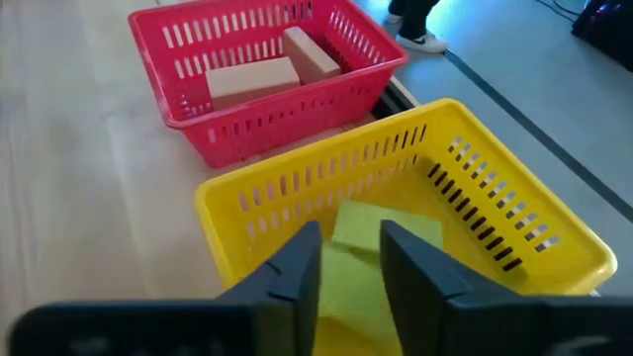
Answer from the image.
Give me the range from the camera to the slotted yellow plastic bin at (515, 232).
17.0 cm.

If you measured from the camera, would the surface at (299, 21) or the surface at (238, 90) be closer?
The surface at (238, 90).

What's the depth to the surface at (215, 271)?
17.7 cm.

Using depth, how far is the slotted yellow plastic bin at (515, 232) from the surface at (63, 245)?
24.9 cm.

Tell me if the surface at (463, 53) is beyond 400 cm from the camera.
Nope.

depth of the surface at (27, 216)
18.5 cm.

